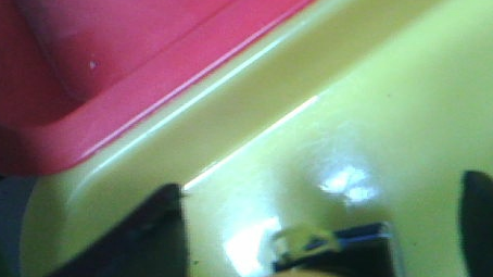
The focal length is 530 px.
Q1. What is the remaining forward travel for the fingers to reach the red plastic tray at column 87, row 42 in cm?
A1. About 8.2 cm.

Q2. From the camera's perspective on the wrist, up or down to point at the red plastic tray?
A2. Shift up.

Q3. From the wrist camera, does the red plastic tray show up left or right of the gripper?
A3. The red plastic tray? left.

